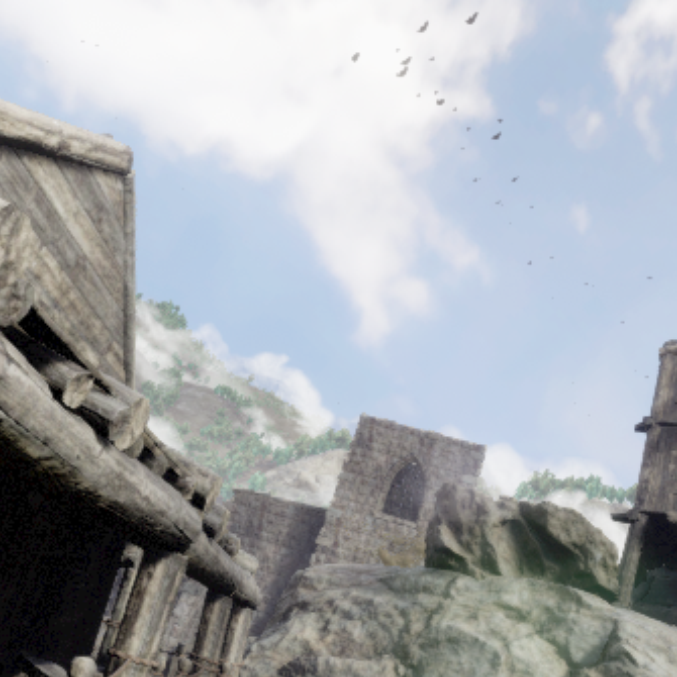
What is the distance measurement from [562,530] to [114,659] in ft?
31.1

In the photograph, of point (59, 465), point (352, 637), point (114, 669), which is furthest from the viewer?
point (352, 637)

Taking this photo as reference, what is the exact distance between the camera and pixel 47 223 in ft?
25.6

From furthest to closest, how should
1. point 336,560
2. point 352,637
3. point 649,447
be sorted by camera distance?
point 336,560 → point 649,447 → point 352,637

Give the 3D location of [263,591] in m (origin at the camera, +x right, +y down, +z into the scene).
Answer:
(-3.08, 11.18, 28.18)

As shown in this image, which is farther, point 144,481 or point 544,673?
point 544,673

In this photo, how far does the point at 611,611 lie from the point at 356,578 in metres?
6.45

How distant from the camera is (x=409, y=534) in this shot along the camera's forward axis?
27.3m

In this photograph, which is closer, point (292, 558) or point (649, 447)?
point (649, 447)

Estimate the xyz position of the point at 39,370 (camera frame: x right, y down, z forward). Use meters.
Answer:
(-1.85, 0.24, 4.41)

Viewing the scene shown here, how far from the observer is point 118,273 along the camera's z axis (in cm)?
942

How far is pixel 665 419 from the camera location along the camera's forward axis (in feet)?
56.8

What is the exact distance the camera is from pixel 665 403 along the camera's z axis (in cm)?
1762

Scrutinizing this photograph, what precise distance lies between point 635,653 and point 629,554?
6.89 m

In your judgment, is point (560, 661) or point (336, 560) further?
point (336, 560)

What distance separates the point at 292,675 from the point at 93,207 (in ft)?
30.8

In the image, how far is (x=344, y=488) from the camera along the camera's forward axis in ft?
94.2

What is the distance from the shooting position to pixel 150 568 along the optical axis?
666 centimetres

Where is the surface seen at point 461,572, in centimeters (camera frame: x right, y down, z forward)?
(267, 503, 1314)

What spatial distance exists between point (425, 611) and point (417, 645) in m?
0.92

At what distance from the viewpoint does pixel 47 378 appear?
4391 mm

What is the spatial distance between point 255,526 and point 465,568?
18144 mm

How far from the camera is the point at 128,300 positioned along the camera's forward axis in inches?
385
